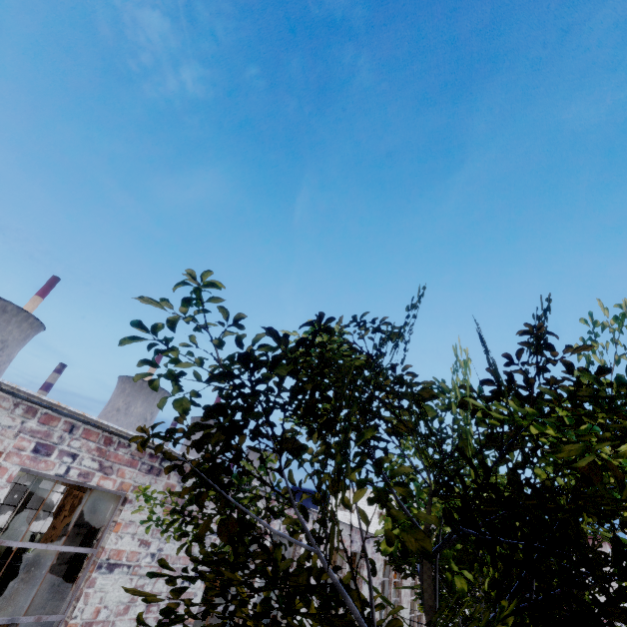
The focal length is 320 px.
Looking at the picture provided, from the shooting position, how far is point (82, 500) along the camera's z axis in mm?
7233

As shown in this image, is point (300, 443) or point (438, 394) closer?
point (300, 443)

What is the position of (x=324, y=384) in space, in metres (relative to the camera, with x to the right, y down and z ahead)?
(0.17, 1.04, 4.61)

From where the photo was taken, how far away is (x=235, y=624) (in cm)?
182

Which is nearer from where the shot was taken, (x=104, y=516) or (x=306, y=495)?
(x=306, y=495)

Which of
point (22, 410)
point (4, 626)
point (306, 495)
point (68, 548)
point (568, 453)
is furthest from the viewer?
point (4, 626)

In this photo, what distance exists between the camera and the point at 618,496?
3.92m

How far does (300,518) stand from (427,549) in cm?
105

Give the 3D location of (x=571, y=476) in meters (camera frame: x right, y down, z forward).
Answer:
(2.65, 1.68, 3.27)

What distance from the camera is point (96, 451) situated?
196 inches

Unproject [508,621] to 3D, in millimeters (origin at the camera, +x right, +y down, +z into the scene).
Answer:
(1030, 1628, 1683)

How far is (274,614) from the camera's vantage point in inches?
716

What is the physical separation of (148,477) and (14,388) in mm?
22965

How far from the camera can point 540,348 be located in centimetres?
332

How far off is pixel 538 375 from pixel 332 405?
2841 millimetres

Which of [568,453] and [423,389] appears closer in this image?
[568,453]

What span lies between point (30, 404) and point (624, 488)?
21.9ft

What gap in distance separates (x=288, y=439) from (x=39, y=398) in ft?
88.9

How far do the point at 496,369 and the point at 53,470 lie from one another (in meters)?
5.72

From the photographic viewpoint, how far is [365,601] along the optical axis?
3486 mm

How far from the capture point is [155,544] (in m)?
5.66

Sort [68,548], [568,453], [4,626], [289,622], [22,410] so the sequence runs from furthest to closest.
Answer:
[4,626] > [68,548] > [22,410] > [568,453] > [289,622]

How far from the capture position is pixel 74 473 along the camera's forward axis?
15.4ft
